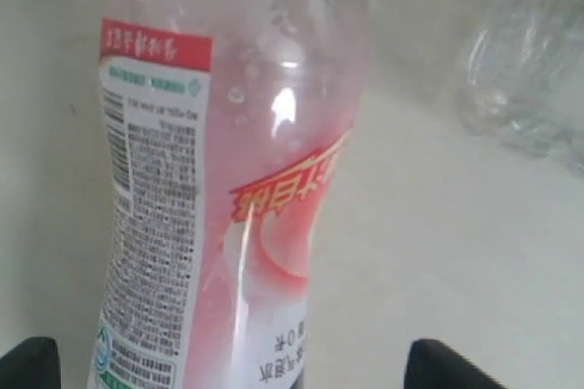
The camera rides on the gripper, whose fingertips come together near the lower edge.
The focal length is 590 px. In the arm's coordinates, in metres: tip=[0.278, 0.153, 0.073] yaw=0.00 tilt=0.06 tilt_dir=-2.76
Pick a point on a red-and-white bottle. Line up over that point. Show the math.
Red-and-white bottle: pixel (210, 254)
Spot straight below the gripper: (241, 319)
Error right in the picture ≈ -0.008 m
Error up in the picture ≈ 0.017 m
Picture right, in the arm's axes = (cos(yaw), sin(yaw)) = (cos(0.00), sin(0.00)) = (1.000, 0.000)
Picture up, in the arm's axes = (-sin(yaw), cos(yaw)) = (0.000, 1.000)
Move = error right * picture right + error up * picture up = -0.008 * (1.000, 0.000) + 0.017 * (0.000, 1.000) = (-0.008, 0.017) m
Target = tip + move = (0.278, 0.153) + (-0.008, 0.017) = (0.270, 0.170) m
Length of the move = sqrt((-0.008)^2 + 0.017^2) = 0.019 m
Lined up before the move (within 0.02 m)? 0.019 < 0.02, so yes
